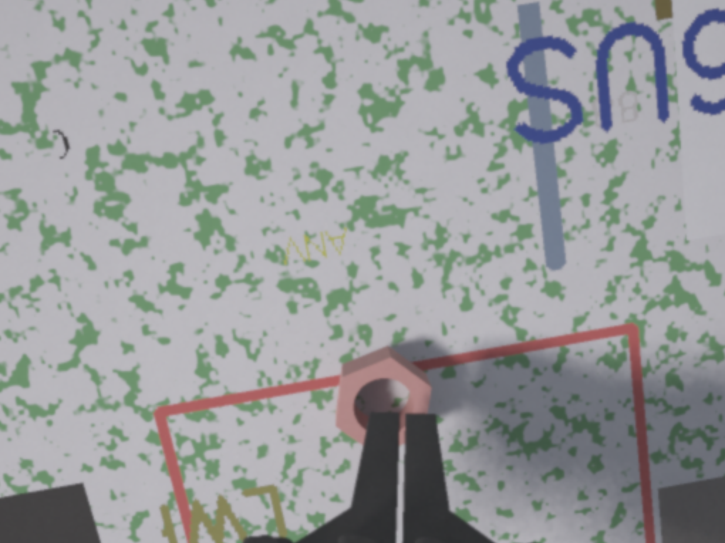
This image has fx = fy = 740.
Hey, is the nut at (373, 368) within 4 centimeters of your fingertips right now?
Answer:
yes
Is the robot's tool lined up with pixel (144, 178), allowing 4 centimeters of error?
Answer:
no
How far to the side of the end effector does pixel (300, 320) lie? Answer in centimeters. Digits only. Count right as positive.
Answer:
-2.3
